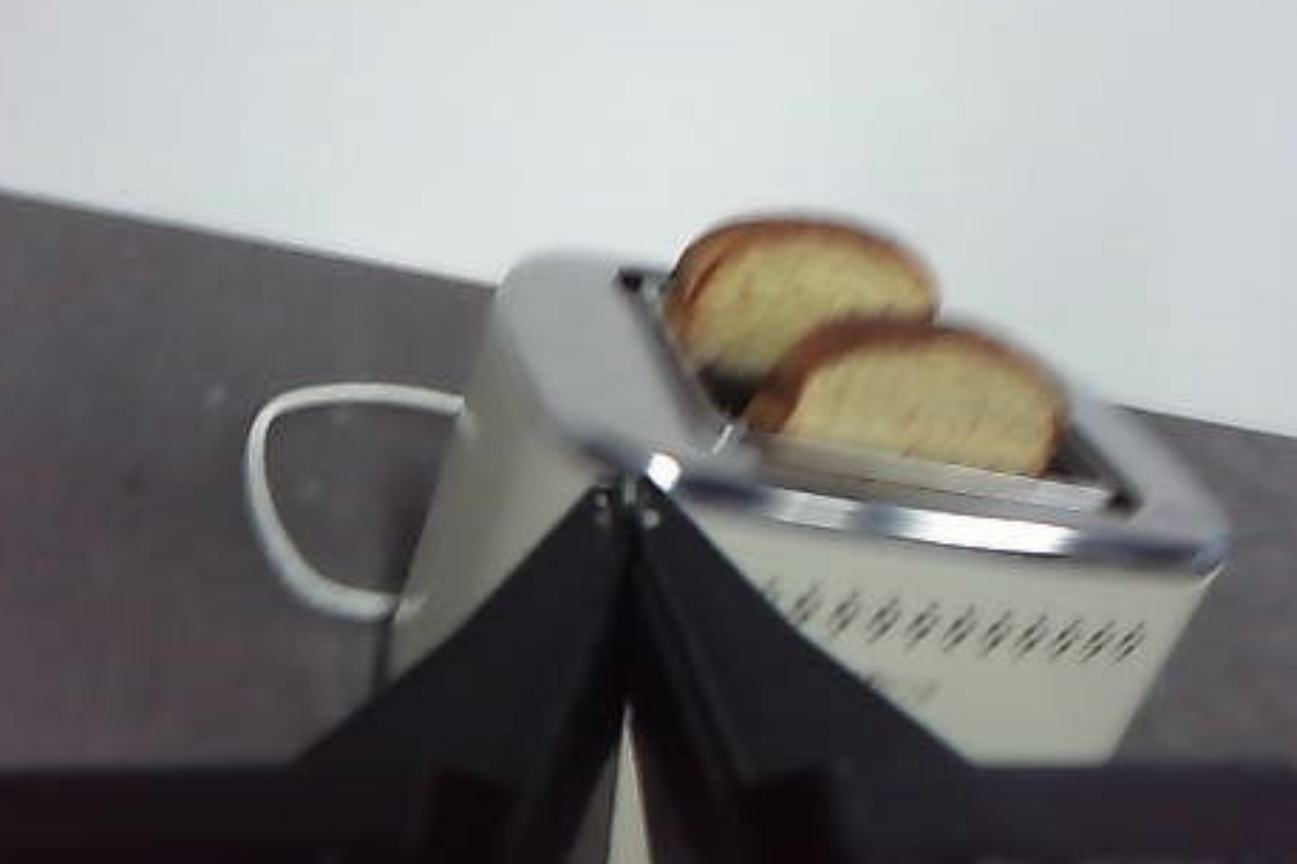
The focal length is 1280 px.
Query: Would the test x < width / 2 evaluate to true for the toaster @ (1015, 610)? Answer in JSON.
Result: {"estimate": "no"}
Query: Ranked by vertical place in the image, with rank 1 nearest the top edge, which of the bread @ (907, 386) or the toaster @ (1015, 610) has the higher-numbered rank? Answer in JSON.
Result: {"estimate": "the toaster"}
